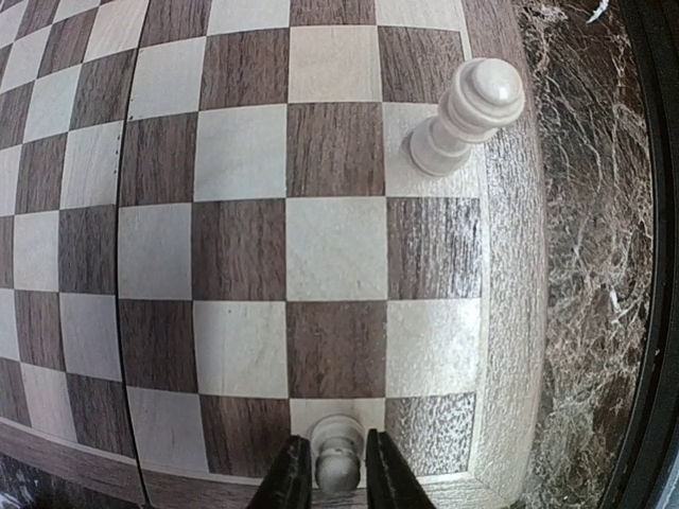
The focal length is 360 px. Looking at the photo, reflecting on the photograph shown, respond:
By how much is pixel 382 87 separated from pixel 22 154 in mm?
146

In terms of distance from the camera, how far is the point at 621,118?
0.128 metres

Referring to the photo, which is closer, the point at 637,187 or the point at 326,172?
the point at 326,172

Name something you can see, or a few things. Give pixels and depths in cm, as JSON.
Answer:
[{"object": "cream pawn", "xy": [337, 458], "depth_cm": 8.2}]

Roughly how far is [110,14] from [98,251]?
0.101 meters

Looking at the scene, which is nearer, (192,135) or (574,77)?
(192,135)

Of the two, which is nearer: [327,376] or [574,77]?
[327,376]

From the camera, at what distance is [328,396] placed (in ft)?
0.347

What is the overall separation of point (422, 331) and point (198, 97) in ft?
0.340

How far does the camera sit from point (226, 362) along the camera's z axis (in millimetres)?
106

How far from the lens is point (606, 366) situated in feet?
0.416

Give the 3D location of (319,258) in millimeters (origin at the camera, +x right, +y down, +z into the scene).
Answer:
(-3, 1, 106)

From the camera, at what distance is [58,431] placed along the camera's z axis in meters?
0.108

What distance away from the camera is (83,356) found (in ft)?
0.354

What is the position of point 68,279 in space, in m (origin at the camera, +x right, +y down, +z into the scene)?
(-0.095, 0.009, 0.109)

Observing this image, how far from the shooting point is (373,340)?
0.106 meters

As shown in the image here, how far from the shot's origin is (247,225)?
0.350 feet

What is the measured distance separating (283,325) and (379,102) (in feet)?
0.244
